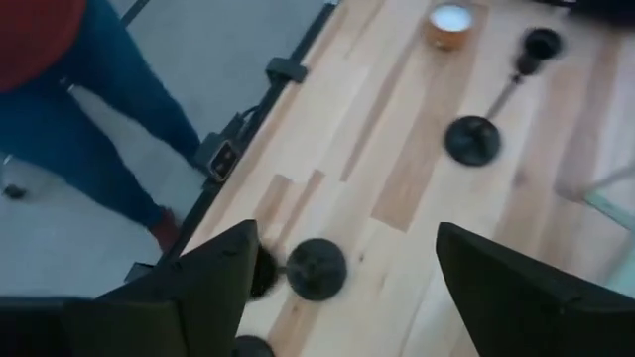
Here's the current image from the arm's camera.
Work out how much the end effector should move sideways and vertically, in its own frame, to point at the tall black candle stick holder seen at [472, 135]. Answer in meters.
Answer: Right: 0.179 m, down: 0.031 m.
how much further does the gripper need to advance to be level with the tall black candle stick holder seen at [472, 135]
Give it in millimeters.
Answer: 293 mm.
